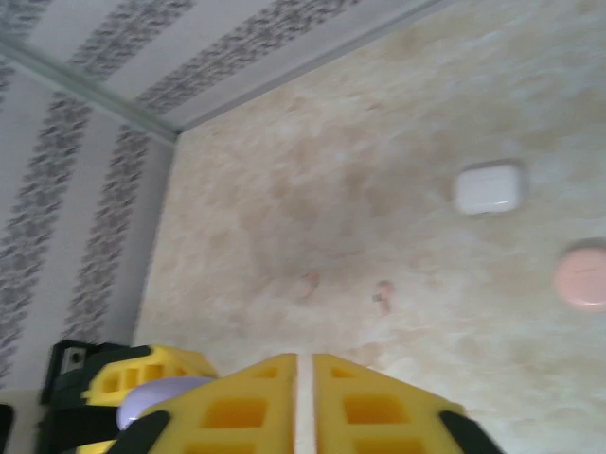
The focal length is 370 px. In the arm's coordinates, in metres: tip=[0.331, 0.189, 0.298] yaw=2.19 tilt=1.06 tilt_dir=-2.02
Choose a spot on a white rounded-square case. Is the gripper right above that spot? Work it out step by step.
White rounded-square case: at (487, 187)
Where the gripper would land: (538, 384)
Error right in the picture ≈ 0.000 m
Error up in the picture ≈ 0.169 m
Picture right, in the arm's axes = (cos(yaw), sin(yaw)) = (cos(2.19), sin(2.19)) = (-0.580, 0.814)
Picture up, in the arm's axes = (-sin(yaw), cos(yaw)) = (-0.814, -0.580)
Move = error right × picture right + error up × picture up = 0.000 × (-0.580, 0.814) + 0.169 × (-0.814, -0.580) = (-0.138, -0.098) m
New position = tip + move = (0.331, 0.189) + (-0.138, -0.098) = (0.193, 0.091) m
Distance to move = √((-0.138)² + (-0.098)²) = 0.169 m
Lined up (within 0.02 m)? 0.169 ≥ 0.02, so no
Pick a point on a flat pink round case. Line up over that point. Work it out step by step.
Flat pink round case: at (581, 278)
Where the gripper would land: (538, 384)
Error right in the picture ≈ 0.049 m
Error up in the picture ≈ 0.073 m
Picture right, in the arm's axes = (cos(yaw), sin(yaw)) = (cos(2.19), sin(2.19)) = (-0.580, 0.814)
Picture up, in the arm's axes = (-sin(yaw), cos(yaw)) = (-0.814, -0.580)
Move = error right × picture right + error up × picture up = 0.049 × (-0.580, 0.814) + 0.073 × (-0.814, -0.580) = (-0.088, -0.002) m
New position = tip + move = (0.331, 0.189) + (-0.088, -0.002) = (0.243, 0.187) m
Distance to move = √((-0.088)² + (-0.002)²) = 0.088 m
Already lined up (within 0.02 m)? 0.088 ≥ 0.02, so no
